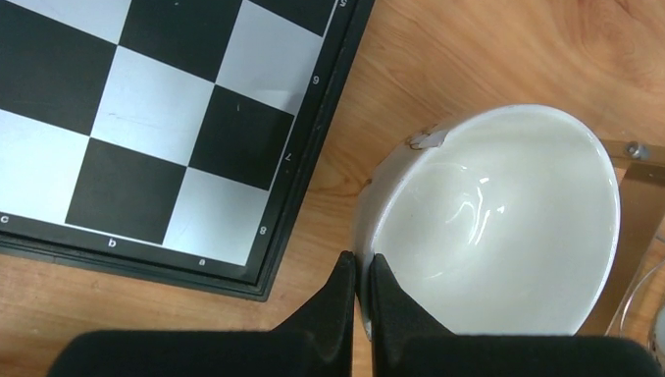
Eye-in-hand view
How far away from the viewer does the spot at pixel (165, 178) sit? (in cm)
About 17.6 centimetres from the camera.
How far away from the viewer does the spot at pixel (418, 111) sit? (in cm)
About 23.0 centimetres from the camera.
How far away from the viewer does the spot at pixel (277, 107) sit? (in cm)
About 18.5 centimetres from the camera.
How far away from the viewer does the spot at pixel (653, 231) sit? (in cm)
About 19.5 centimetres from the camera.
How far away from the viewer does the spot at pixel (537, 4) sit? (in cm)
About 24.2 centimetres from the camera.
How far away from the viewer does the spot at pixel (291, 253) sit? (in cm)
About 22.1 centimetres from the camera.
